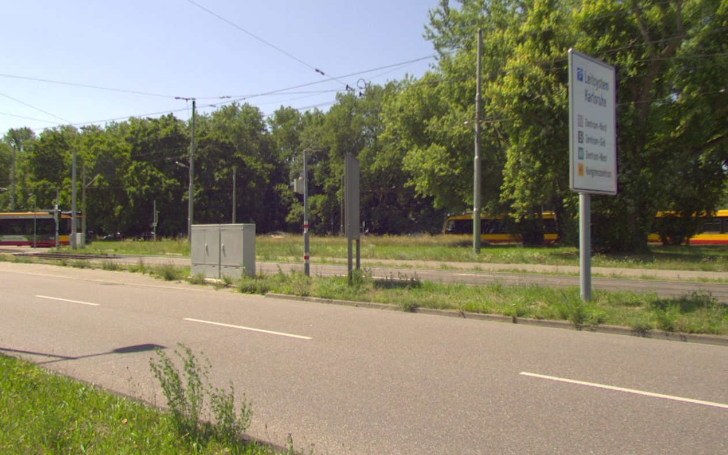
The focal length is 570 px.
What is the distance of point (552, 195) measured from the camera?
1029 inches

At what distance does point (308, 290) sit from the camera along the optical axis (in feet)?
43.0

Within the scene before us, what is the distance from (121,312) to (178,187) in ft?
198

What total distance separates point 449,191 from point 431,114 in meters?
5.87

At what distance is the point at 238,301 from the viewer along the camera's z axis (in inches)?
504

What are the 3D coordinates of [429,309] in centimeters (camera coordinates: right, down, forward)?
(123, 151, 1117)

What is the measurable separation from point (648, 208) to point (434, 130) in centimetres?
1645

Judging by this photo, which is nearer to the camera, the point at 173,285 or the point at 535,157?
the point at 173,285

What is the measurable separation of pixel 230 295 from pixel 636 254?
20.7 m

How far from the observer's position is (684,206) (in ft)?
142

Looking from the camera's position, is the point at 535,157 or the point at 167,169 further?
the point at 167,169

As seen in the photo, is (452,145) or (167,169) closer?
(452,145)

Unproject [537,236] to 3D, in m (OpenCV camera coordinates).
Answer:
(12.59, 0.63, 43.53)

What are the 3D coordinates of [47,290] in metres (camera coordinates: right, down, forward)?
(-8.88, 1.74, 15.27)

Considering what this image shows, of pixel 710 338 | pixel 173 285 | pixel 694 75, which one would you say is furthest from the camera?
pixel 694 75

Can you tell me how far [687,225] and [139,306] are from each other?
40.9 meters

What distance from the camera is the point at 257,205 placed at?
256ft

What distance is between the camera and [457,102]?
4276 centimetres

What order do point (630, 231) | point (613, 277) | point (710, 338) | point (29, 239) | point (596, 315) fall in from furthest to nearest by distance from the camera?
point (29, 239), point (630, 231), point (613, 277), point (596, 315), point (710, 338)

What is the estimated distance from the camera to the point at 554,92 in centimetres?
2469

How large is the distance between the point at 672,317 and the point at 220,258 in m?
11.9

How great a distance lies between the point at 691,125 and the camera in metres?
24.4

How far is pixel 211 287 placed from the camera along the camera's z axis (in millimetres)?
15989
